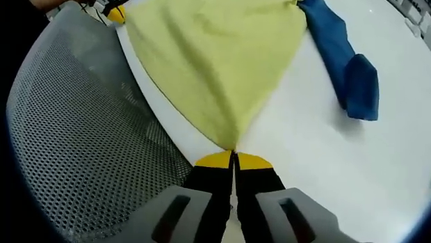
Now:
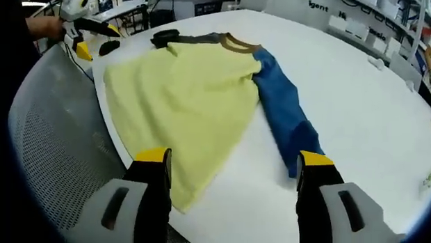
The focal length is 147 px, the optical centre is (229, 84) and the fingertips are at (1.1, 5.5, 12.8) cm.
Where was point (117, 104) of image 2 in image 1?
[141, 37]
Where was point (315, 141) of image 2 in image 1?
[374, 78]
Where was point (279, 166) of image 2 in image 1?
[334, 102]
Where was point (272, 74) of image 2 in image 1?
[317, 5]
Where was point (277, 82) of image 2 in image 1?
[323, 13]
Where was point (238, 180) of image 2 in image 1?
[290, 114]
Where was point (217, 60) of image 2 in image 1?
out of view
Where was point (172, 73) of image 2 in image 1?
[204, 1]
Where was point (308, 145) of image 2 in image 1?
[366, 81]
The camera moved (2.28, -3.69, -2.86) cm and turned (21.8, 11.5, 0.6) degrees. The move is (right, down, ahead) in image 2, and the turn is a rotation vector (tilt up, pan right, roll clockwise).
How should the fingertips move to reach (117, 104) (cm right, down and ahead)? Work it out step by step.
Same point in image 1: (141, 37)
Lens distortion: too large to triangulate
Estimated depth ≈ 21.8 cm
Right of the camera ≈ -21.5 cm
Down from the camera ≈ 3.8 cm
From the fingertips = (right, down, depth) - fingertips = (-21.5, 3.8, 21.8) - (1.1, 5.5, 12.8) = (-22.6, -1.7, 9.0) cm
Between the fingers? no
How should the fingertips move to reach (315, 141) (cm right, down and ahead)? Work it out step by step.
Same point in image 1: (374, 78)
Lens distortion: too large to triangulate
Estimated depth ≈ 14.9 cm
Right of the camera ≈ 10.4 cm
Down from the camera ≈ 7.0 cm
From the fingertips = (right, down, depth) - fingertips = (10.4, 7.0, 14.9) - (1.1, 5.5, 12.8) = (9.3, 1.5, 2.1) cm
Between the fingers? no
